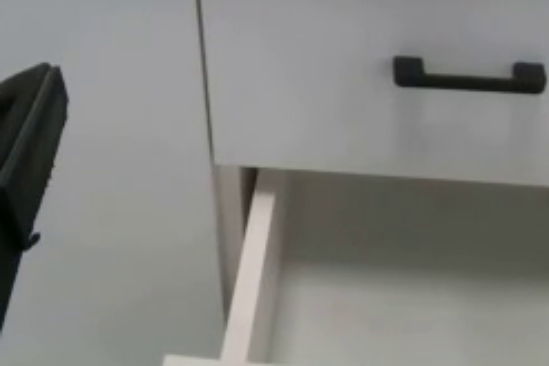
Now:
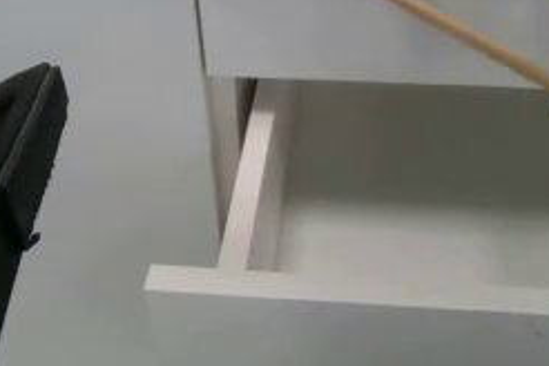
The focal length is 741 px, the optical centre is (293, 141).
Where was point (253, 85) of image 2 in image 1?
[254, 175]
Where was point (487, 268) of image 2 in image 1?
[466, 335]
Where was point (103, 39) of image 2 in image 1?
[122, 132]
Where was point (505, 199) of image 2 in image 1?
[485, 266]
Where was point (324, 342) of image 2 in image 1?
out of view
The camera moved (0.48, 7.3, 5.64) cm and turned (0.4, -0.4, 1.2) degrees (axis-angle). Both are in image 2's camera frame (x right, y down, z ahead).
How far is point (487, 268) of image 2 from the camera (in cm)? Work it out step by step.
In image 1: (466, 335)
Lens distortion: small
Corrected for the turn = (466, 335) rotated by (-0.4, 0.4, -1.2) degrees = (476, 337)
Shift in y = 337 - 268 = 69 px
Pixels from centre = 337 - 141 = 196 px
Depth = (focal length * move down - pixels from centre * move ahead) / shift = (741 * 7.3 - 196 * 5.64) / 69 = (5409.3 - 1105.44) / 69 = 4303.86 / 69 = 62.4 cm
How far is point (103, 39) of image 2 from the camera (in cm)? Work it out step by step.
In image 1: (122, 132)
Lens distortion: small
Corrected for the turn = (122, 132) rotated by (-0.4, 0.4, -1.2) degrees = (127, 141)
Shift in y = 141 - 39 = 102 px
Pixels from centre = 141 - 141 = 0 px
Depth = (focal length * move down - pixels from centre * move ahead) / shift = (741 * 7.3 - 0 * 5.64) / 102 = (5409.3 - 0) / 102 = 5409.3 / 102 = 53.0 cm
